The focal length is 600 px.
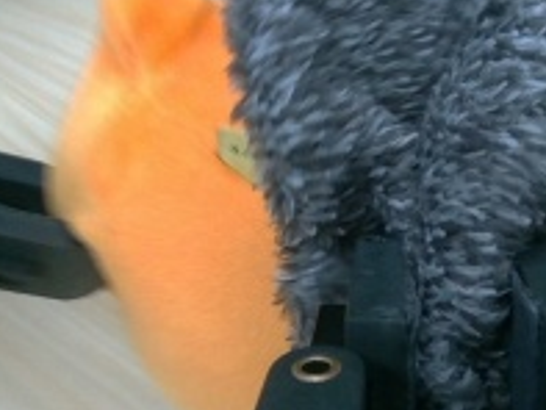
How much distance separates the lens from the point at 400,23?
0.090 meters

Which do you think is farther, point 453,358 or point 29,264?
point 29,264

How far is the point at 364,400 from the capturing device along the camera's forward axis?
6.3 centimetres

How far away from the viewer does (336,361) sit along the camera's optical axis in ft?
0.228

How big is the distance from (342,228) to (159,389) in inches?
5.96

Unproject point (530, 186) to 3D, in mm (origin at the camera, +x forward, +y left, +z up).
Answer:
(82, -37, 3)

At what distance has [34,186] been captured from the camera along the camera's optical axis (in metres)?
0.208

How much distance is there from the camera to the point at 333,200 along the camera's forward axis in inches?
3.65

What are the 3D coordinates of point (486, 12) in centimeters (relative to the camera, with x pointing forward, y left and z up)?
(8.8, -3.2, 2.9)

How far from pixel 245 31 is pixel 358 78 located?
1.9 centimetres

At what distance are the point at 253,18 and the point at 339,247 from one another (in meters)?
0.037

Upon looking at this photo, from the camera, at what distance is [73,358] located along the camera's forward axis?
0.237 meters

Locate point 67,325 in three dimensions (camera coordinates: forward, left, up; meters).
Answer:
(0.245, 0.075, -0.046)

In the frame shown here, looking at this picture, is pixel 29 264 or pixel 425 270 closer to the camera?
pixel 425 270

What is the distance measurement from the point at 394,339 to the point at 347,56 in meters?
0.044

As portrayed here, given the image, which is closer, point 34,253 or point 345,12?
point 345,12

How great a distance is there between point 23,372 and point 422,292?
0.196 meters

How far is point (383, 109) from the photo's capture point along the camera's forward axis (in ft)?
0.300

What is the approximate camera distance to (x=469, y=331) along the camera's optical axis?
8.2 centimetres

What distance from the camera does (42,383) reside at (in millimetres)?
235

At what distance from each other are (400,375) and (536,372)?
0.017 metres
